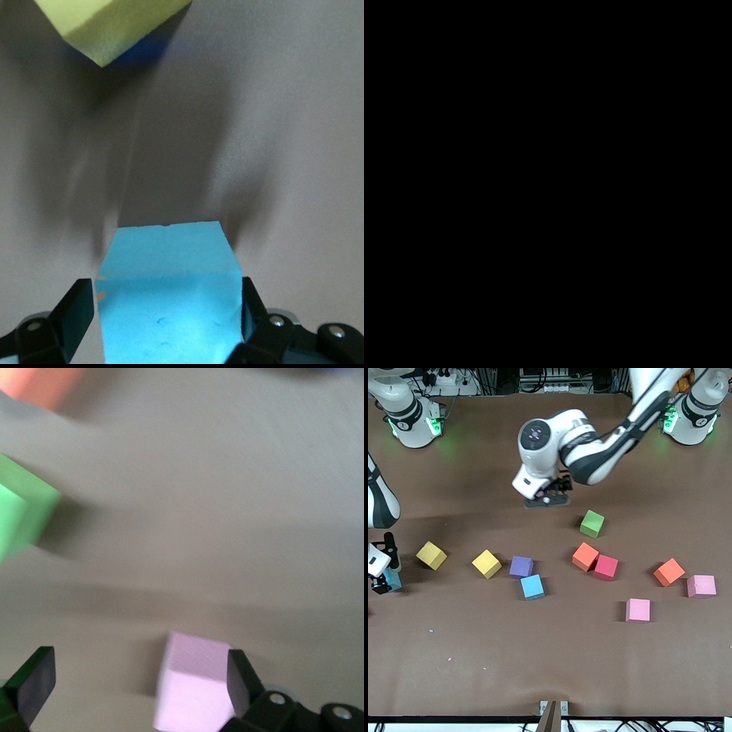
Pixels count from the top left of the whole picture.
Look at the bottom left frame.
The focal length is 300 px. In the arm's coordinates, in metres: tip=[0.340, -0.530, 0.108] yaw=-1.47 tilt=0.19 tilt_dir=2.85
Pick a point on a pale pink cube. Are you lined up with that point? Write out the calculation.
Pale pink cube: pixel (192, 679)
Going straight down, the gripper lands at: (158, 586)
Offset right in the image ≈ 0.031 m
Offset up in the image ≈ -0.061 m
Image right, in the arm's axes = (cos(yaw), sin(yaw)) = (cos(-1.47), sin(-1.47)) = (0.101, -0.995)
Image up, in the arm's axes = (-sin(yaw), cos(yaw)) = (0.995, 0.101)
Move = offset right × image right + offset up × image up = 0.031 × (0.101, -0.995) + (-0.061) × (0.995, 0.101) = (-0.058, -0.037) m
New position = tip + move = (0.340, -0.530) + (-0.058, -0.037) = (0.282, -0.567) m
Distance to move = √((-0.058)² + (-0.037)²) = 0.069 m
Lined up (within 0.02 m)? 0.069 ≥ 0.02, so no
